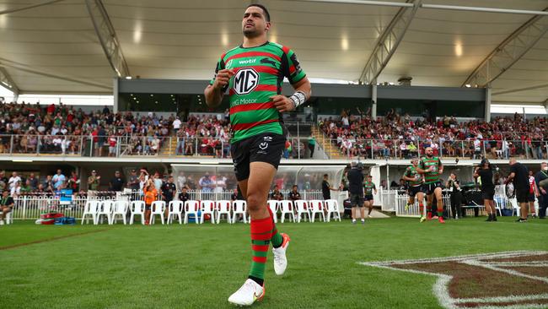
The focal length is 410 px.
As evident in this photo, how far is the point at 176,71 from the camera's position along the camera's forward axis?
3428 cm

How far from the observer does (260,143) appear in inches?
122

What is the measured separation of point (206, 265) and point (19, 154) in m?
21.5

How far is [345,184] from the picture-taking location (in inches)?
760

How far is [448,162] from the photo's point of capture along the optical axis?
2234 cm

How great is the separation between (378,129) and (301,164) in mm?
8874

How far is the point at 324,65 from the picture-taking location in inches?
1315

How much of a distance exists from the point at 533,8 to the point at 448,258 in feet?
94.2

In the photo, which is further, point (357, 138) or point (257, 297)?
point (357, 138)

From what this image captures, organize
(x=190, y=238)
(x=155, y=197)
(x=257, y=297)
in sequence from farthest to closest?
(x=155, y=197) → (x=190, y=238) → (x=257, y=297)

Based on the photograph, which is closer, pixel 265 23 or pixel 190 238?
pixel 265 23

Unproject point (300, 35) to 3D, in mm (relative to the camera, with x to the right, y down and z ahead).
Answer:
(1902, -8543, 29016)

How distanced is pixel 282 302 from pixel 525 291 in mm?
1620

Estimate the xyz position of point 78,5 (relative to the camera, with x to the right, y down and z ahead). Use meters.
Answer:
(-12.00, -9.15, 24.92)

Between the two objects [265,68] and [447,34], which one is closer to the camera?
[265,68]

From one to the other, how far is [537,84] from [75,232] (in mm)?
40491

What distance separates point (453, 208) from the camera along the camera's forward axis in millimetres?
16031

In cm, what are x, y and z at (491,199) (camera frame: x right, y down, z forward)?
(689, 143, 1280)

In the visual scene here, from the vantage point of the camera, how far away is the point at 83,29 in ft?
89.2

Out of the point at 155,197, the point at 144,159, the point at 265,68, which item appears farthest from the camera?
the point at 144,159

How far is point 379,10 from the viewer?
26406 millimetres

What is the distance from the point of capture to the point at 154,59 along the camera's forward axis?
32281 mm

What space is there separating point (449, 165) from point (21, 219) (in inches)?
863
